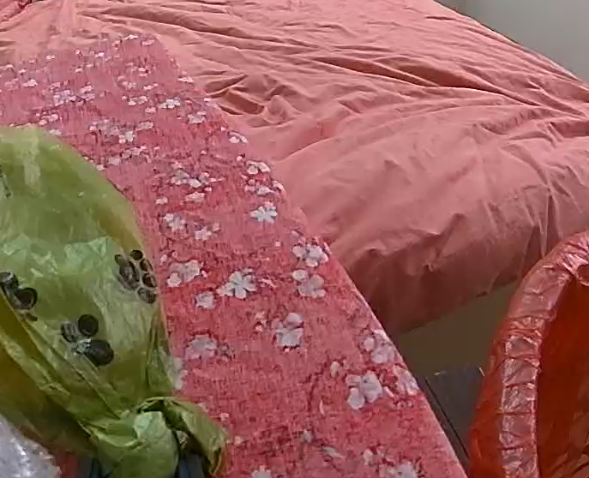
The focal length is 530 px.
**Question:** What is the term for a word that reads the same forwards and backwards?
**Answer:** A palindrome

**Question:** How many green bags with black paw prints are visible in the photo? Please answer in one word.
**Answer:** One

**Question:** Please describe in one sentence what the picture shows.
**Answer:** The picture shows a translucent green bag with black paw prints in front of a pink floral surface, with a bed covered in pink fabric behind and a red plastic-lined object at the right.

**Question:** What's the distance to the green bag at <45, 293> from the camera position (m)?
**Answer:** 0.108 m from the camera.

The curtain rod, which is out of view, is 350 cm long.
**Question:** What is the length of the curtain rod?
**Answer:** The curtain rod is 350 cm long.

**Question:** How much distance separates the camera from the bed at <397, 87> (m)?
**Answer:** Depth: 0.960 m.

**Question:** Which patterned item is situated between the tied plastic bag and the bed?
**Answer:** A pink surface with a white floral pattern is situated between them.

